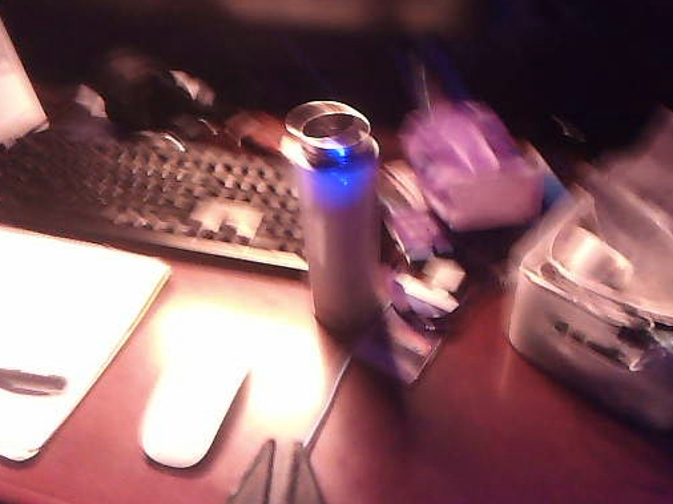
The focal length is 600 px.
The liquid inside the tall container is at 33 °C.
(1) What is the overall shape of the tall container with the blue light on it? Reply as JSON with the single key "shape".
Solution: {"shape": "cylindrical"}
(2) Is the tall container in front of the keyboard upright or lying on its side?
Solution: upright
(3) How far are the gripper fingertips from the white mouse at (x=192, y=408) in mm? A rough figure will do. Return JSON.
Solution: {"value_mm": 427}
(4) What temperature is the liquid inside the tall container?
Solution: 33 °C
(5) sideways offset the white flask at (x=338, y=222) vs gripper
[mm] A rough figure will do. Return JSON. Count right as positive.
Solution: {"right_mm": 3}
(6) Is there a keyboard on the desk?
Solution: Yes, there is a keyboard on the desk.
